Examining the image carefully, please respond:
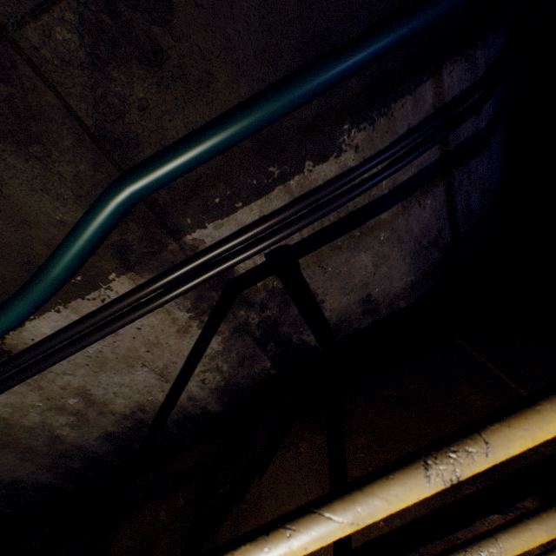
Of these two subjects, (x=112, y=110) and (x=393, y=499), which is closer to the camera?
(x=393, y=499)

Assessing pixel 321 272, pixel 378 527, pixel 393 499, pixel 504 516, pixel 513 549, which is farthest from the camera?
pixel 321 272

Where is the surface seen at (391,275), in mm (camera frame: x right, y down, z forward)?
(803, -15, 1970)

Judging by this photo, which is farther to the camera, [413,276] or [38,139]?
[413,276]

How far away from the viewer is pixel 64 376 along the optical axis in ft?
6.07

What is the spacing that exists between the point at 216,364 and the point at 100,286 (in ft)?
3.09

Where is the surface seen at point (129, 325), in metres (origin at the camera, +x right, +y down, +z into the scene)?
(-0.93, 0.30, 1.75)

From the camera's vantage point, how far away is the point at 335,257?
1.81 m

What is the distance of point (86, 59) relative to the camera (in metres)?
1.07

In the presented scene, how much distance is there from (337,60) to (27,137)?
4.42 ft

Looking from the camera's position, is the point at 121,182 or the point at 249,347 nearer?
the point at 121,182

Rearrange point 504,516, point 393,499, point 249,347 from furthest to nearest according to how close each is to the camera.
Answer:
point 249,347 → point 504,516 → point 393,499

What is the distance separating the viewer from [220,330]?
1.92 metres

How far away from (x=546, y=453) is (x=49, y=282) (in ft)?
7.86

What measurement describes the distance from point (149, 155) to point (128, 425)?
6.67 feet

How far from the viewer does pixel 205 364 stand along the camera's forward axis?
204 cm

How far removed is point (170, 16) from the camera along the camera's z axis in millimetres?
1062

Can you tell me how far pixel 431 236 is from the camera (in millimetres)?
2000

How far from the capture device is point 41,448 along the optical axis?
2.13 m

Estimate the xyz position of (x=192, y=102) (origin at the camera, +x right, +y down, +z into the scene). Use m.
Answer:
(-0.38, -0.78, 1.23)

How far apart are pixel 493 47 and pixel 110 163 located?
2527 mm

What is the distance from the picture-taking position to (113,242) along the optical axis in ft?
4.85

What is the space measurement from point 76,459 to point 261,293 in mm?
2104
